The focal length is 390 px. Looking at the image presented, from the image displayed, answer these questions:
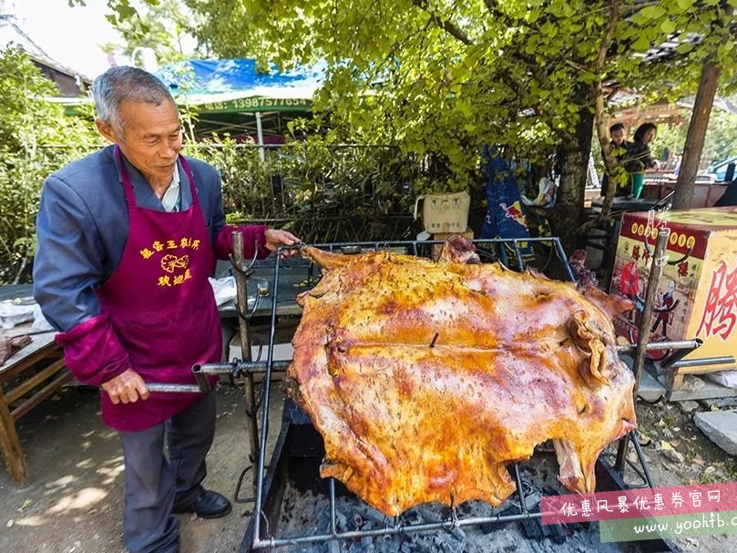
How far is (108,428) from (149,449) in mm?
2233

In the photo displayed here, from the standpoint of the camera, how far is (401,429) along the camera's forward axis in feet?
5.24

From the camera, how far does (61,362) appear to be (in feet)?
11.9

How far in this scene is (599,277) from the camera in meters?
6.05

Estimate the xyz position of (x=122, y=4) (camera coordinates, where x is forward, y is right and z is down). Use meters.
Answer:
(3.00, -1.85, -2.05)

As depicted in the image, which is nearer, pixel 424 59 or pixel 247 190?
pixel 424 59

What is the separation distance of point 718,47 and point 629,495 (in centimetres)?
391

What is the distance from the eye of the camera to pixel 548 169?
6.65 meters

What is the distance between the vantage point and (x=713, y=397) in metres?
3.67

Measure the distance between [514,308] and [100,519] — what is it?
327cm

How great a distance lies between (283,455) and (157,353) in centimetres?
92

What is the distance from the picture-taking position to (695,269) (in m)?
3.25

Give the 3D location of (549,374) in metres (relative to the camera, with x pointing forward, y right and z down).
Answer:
(1.70, 0.80, 0.44)

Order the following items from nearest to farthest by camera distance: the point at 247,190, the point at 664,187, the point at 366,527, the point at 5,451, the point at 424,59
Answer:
the point at 366,527 → the point at 5,451 → the point at 424,59 → the point at 247,190 → the point at 664,187

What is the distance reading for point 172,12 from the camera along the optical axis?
26709mm

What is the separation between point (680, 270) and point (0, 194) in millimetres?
8400

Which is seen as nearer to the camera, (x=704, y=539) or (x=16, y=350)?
(x=704, y=539)

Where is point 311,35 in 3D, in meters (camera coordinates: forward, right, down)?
(4.82, -0.70, -2.95)

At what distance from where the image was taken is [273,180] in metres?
6.88

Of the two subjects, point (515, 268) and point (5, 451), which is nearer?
point (5, 451)

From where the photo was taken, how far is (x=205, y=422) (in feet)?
8.86

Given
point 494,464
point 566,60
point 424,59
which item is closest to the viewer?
point 494,464

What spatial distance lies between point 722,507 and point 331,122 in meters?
6.31
